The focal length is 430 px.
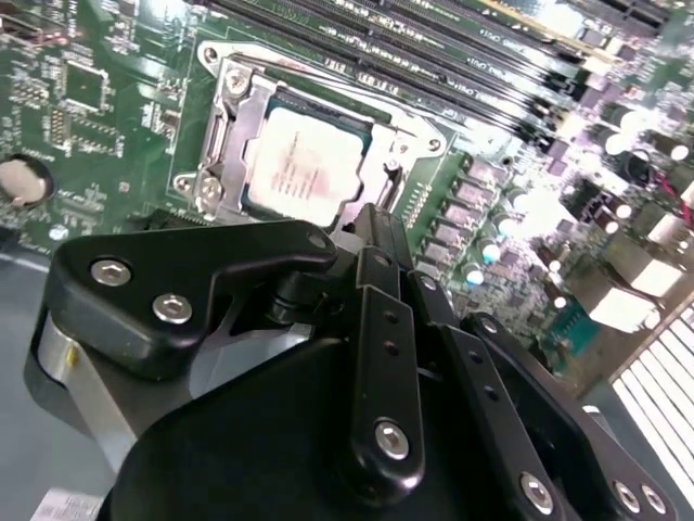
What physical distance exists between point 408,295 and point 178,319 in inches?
2.69

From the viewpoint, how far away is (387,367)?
0.079m

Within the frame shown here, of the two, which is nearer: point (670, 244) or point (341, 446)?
point (341, 446)

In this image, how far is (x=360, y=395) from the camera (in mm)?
69

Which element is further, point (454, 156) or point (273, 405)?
point (454, 156)

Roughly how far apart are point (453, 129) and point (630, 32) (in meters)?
0.068

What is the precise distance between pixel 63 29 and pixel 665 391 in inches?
10.79

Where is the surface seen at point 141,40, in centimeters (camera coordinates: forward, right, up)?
(16.1, -7.7, 8.2)

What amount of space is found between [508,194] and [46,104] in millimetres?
198

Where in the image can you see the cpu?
(305, 167)

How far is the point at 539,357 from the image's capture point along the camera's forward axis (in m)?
0.225

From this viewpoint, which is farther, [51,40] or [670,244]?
[670,244]

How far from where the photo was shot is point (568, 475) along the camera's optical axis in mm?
90

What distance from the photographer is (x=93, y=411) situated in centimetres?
7.1

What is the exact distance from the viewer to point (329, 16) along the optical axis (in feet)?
0.502

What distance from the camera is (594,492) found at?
81 mm

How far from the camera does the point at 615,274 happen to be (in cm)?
18.9

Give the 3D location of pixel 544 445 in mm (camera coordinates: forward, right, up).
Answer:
(99, 46, -44)
